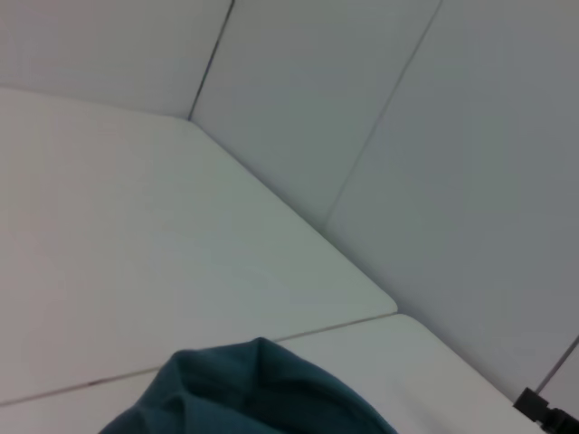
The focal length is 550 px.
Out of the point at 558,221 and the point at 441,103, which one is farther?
the point at 441,103

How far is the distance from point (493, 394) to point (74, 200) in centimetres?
54.6

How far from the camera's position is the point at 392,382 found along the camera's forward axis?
0.60 meters

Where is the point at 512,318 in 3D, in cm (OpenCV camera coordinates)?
(28.4, 12.2, 69.1)

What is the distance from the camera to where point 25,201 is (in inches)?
23.49

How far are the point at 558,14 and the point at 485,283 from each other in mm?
335

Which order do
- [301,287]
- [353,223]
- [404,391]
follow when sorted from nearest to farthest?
1. [404,391]
2. [301,287]
3. [353,223]

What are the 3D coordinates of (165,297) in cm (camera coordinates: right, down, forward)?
(-11.8, 7.7, 55.2)

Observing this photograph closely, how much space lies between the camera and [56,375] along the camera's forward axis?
0.41 meters

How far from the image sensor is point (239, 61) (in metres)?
1.00

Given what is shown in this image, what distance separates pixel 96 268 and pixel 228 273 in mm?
156

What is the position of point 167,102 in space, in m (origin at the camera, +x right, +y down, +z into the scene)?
(-0.217, -0.221, 1.035)

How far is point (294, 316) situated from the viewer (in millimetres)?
628

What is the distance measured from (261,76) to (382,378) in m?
0.58

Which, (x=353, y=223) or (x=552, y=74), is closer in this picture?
(x=552, y=74)

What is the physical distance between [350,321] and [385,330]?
0.05 meters

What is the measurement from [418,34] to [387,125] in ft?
0.42

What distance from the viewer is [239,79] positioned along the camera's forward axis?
3.285 feet

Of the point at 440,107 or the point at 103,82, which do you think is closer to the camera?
the point at 440,107

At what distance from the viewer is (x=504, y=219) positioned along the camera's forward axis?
0.70m

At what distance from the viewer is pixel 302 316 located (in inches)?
24.97

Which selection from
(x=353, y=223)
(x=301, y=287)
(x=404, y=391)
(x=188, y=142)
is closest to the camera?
(x=404, y=391)

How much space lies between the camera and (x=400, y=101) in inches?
31.13
